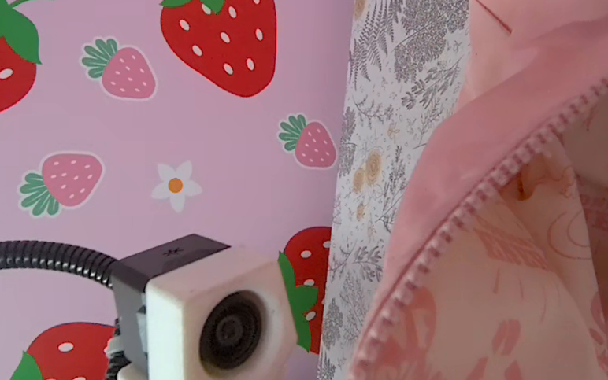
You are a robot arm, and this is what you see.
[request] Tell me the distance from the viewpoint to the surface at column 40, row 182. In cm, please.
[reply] 67.5 centimeters
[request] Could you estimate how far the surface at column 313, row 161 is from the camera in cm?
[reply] 78.3 centimeters
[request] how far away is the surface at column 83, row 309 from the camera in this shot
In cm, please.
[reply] 68.6 centimeters
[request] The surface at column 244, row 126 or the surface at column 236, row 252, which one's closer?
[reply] the surface at column 236, row 252
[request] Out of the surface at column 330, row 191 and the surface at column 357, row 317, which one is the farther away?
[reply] the surface at column 330, row 191
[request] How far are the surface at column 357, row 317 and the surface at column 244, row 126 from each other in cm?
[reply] 30.0 centimeters
